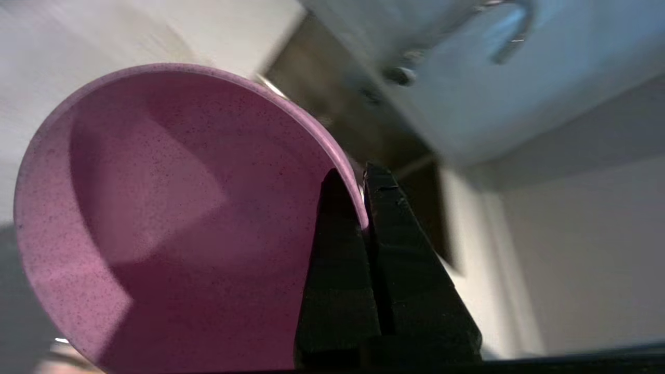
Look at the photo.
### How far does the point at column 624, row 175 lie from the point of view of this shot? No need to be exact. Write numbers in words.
seventy-one centimetres

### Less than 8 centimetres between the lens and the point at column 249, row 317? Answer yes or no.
no

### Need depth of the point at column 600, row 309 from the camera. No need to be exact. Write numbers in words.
fifty-nine centimetres

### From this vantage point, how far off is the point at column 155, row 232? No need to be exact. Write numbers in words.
sixteen centimetres

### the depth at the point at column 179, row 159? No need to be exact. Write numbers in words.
fifteen centimetres

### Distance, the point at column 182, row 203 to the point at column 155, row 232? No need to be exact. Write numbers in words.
two centimetres

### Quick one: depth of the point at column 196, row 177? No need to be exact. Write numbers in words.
sixteen centimetres

